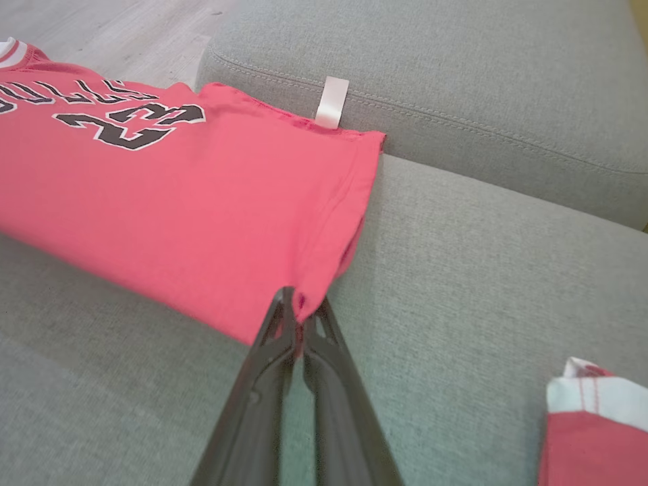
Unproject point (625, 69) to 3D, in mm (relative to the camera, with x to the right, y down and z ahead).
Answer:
(342, -196, 404)

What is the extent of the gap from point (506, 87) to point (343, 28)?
0.605ft

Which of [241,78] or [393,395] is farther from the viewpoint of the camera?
[241,78]

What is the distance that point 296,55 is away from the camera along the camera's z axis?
0.38 metres

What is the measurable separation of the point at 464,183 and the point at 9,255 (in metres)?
0.30

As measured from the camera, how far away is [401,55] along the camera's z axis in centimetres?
37.3

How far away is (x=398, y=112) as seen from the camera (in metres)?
0.36

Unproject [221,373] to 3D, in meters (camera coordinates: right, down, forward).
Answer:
(-0.047, 0.060, 0.145)

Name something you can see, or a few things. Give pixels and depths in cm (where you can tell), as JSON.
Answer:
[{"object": "small white fabric tag", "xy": [331, 102], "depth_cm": 36.9}, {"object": "separate red-and-white folded cloth", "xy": [625, 431], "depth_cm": 12.5}, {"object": "garment", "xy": [131, 203]}]

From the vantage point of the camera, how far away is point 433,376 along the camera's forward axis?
0.520ft

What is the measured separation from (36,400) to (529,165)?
1.391 feet

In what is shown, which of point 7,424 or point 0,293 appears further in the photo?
point 0,293

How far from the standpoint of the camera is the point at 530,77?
0.36m

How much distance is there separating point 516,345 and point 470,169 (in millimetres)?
235

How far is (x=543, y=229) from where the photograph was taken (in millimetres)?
240

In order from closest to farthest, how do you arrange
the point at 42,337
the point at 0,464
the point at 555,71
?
the point at 0,464 → the point at 42,337 → the point at 555,71

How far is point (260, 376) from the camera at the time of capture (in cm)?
6.8

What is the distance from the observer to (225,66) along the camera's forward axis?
0.39 metres
